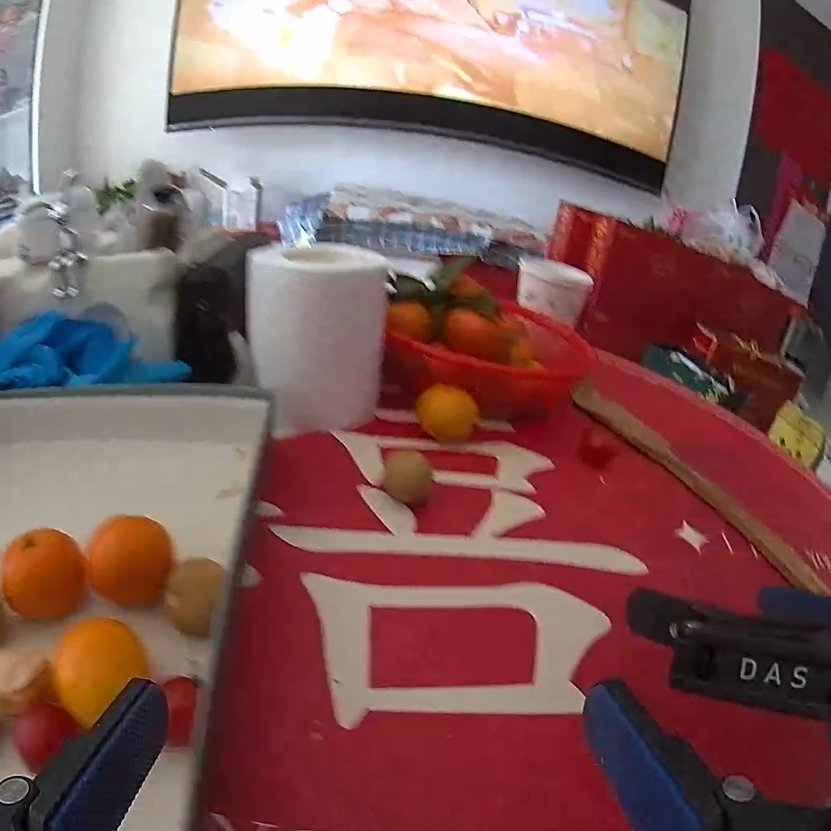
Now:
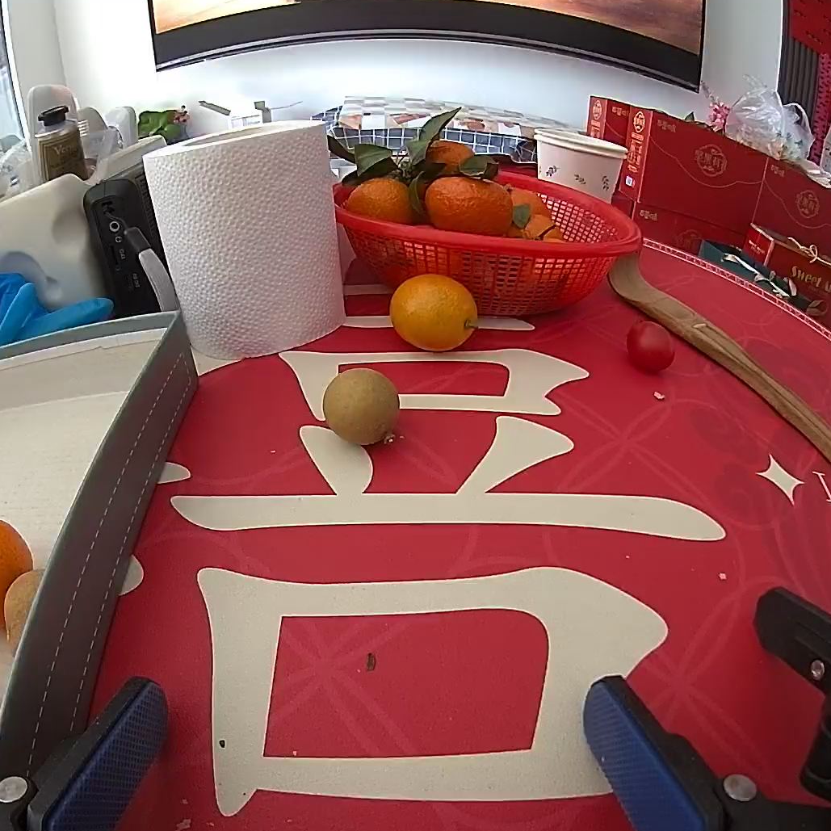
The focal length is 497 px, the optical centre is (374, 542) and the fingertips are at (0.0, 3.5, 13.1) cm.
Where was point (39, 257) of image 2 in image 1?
[129, 314]
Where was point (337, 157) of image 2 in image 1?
[386, 284]
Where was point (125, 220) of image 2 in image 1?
[213, 302]
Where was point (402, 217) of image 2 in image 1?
[427, 337]
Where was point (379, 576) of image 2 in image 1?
[429, 583]
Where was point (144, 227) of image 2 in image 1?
[229, 311]
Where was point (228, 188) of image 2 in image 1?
[316, 303]
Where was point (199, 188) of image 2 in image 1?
[296, 299]
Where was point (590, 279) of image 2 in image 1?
[558, 394]
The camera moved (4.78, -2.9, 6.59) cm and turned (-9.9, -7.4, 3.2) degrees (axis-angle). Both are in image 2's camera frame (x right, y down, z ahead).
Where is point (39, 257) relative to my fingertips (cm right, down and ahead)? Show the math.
Match in image 1: (129, 314)
Lens distortion: too large to triangulate
Depth by eye ≈ 18.8 cm
Right of the camera ≈ -17.9 cm
Down from the camera ≈ -15.3 cm
From the fingertips = (right, down, depth) - fingertips = (-17.9, -15.3, 18.8) - (0.0, 3.5, 13.1) = (-17.9, -18.8, 5.7) cm
Would the fingertips close on that exact spot? no
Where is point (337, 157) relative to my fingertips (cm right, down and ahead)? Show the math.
Match in image 1: (386, 284)
Lens distortion: too large to triangulate
Depth by eye ≈ 20.4 cm
Right of the camera ≈ -1.9 cm
Down from the camera ≈ -20.3 cm
From the fingertips = (right, down, depth) - fingertips = (-1.9, -20.3, 20.4) - (0.0, 3.5, 13.1) = (-1.9, -23.8, 7.3) cm
Would the fingertips close on that exact spot? no
